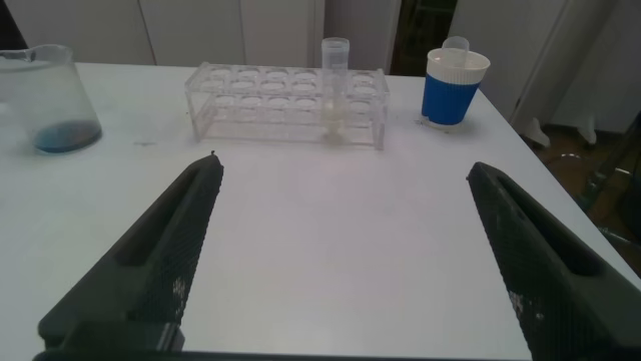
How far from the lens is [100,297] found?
0.066 m

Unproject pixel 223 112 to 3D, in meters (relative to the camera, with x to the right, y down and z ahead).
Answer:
(-0.121, -0.092, 0.417)

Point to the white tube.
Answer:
(335, 85)

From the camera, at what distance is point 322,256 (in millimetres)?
285

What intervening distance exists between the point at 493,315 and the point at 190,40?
4.759 feet

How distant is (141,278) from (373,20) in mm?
1254

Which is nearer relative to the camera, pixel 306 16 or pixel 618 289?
pixel 618 289

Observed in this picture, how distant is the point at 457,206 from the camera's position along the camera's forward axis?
33.8cm

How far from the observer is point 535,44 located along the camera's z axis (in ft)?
4.490

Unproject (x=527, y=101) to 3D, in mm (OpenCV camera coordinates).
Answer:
(1004, -395, 1545)

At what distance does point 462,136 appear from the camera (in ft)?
1.454

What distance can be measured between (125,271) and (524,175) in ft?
1.386

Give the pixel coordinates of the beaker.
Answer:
(45, 101)

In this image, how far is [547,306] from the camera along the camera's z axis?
0.077 meters

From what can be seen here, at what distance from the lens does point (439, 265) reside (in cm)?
28.1

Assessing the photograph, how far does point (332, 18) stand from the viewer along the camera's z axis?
1194 mm

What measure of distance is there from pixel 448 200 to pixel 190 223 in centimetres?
30.7

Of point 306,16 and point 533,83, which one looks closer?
point 306,16

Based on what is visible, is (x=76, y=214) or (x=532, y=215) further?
(x=76, y=214)
